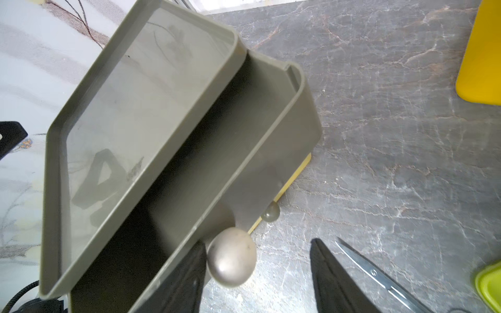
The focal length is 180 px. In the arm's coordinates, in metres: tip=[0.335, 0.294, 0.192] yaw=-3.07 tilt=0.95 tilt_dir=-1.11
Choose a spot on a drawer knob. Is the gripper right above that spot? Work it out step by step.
Drawer knob: pixel (232, 255)
Spot straight below the gripper: (255, 252)
Error right in the picture ~ -0.005 m
Error up in the picture ~ -0.001 m
Picture right, in the arm's axes = (cos(yaw), sin(yaw)) = (cos(-3.07), sin(-3.07)) = (-0.997, -0.072)
Picture up, in the arm's axes = (-sin(yaw), cos(yaw)) = (0.072, -0.997)
Move = error right * picture right + error up * picture up = -0.005 * (-0.997, -0.072) + (-0.001) * (0.072, -0.997) = (0.005, 0.001) m
New position = tip + move = (0.335, 0.294) + (0.005, 0.001) = (0.340, 0.295) m
Distance to move = sqrt(0.005**2 + 0.001**2) = 0.005 m
Lined up (within 0.02 m)? 0.005 < 0.02, so yes
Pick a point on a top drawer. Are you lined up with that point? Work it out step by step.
Top drawer: pixel (300, 135)
Spot straight below the gripper: (255, 252)
Error right in the picture ~ 0.031 m
Error up in the picture ~ 0.057 m
Picture right, in the arm's axes = (cos(yaw), sin(yaw)) = (cos(-3.07), sin(-3.07)) = (-0.997, -0.072)
Picture up, in the arm's axes = (-sin(yaw), cos(yaw)) = (0.072, -0.997)
Move = error right * picture right + error up * picture up = 0.031 * (-0.997, -0.072) + 0.057 * (0.072, -0.997) = (-0.027, -0.059) m
New position = tip + move = (0.335, 0.294) + (-0.027, -0.059) = (0.308, 0.235) m
Distance to move = sqrt((-0.027)**2 + (-0.059)**2) = 0.065 m
Lined up (within 0.02 m)? 0.065 >= 0.02, so no
